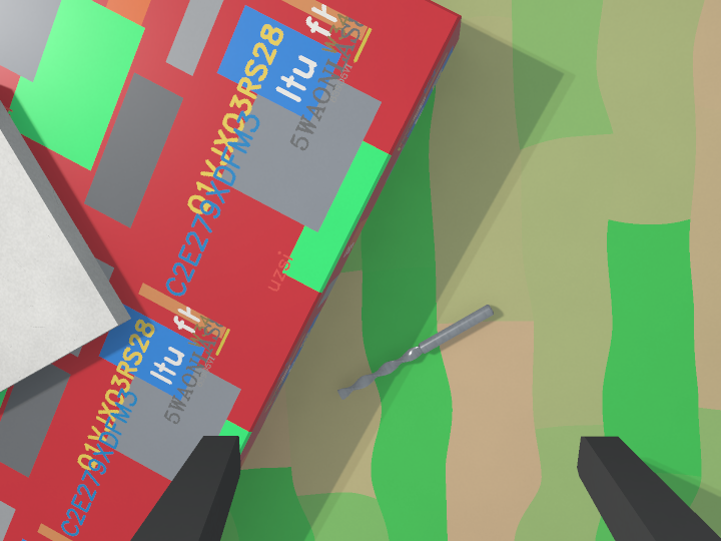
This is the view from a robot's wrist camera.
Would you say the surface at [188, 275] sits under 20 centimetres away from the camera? yep
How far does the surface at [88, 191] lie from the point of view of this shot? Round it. ~17 centimetres
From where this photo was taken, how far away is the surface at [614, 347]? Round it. ~18 centimetres
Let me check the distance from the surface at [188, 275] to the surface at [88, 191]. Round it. ~4 centimetres
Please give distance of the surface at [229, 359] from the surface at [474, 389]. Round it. ~8 centimetres
